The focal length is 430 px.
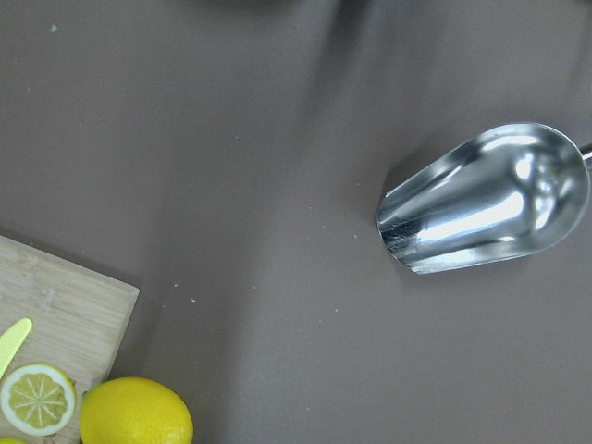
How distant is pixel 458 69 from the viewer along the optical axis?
13.48 inches

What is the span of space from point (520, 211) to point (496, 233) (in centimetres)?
2.4

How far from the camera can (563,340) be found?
13.90 inches

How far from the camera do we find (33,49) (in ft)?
1.13

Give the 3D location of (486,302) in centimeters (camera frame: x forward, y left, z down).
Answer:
(35.2, -15.6, 6.7)

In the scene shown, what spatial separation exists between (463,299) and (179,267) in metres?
0.23

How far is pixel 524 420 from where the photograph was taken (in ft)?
1.17

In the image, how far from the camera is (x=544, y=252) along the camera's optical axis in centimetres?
35.0

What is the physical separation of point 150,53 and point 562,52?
33.1 centimetres

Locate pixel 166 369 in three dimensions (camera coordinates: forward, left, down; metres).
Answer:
(0.356, 0.109, 0.124)

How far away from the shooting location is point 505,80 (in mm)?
343

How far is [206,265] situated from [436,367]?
20.8cm

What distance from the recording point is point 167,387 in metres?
0.36

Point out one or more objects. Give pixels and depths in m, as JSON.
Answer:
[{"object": "shiny metal scoop", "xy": [486, 198], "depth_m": 0.324}]

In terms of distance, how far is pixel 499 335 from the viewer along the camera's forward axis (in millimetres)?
353
